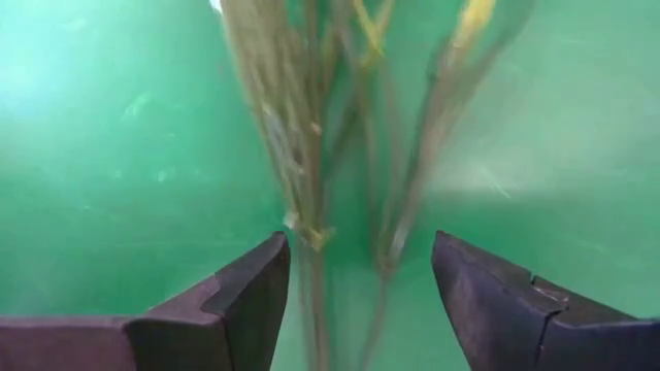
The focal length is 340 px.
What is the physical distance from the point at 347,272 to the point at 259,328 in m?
0.061

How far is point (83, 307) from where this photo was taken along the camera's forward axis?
147 millimetres

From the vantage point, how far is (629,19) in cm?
11.7

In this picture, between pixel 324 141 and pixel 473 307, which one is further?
pixel 324 141

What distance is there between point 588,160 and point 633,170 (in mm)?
16

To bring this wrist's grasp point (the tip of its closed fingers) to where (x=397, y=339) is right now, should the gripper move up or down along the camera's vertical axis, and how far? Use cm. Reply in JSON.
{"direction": "down", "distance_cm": 4.1}

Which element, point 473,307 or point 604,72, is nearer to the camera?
point 473,307

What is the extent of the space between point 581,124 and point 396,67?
7.0cm

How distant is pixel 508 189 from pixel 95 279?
17.7cm

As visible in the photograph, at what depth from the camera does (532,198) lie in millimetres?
123

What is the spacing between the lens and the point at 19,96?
0.146 metres

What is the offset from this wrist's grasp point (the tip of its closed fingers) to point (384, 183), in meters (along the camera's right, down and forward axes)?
(0.010, -0.021, 0.019)

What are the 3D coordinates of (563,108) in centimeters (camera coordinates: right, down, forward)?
(8.4, -2.9, 12.0)

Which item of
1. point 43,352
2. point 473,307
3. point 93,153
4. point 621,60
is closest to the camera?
point 43,352

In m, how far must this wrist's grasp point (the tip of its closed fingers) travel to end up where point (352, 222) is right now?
0.022

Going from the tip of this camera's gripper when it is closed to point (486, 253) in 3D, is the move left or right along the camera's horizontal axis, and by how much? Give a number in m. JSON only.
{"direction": "right", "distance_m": 0.030}

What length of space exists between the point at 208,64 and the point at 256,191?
0.055 m

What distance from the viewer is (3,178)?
14.9cm

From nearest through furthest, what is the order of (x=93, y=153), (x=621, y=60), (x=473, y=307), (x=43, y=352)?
1. (x=43, y=352)
2. (x=473, y=307)
3. (x=621, y=60)
4. (x=93, y=153)

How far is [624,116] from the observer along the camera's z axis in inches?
4.65

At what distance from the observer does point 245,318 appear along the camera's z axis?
0.221 ft

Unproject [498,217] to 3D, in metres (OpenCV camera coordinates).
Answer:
(0.062, 0.011, 0.125)

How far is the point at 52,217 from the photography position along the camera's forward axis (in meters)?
0.147

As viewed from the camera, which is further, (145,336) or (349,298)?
(349,298)

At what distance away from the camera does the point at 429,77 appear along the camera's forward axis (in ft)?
0.411

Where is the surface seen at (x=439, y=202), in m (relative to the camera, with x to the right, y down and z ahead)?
(0.041, 0.005, 0.127)

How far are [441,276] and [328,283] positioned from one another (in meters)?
0.050
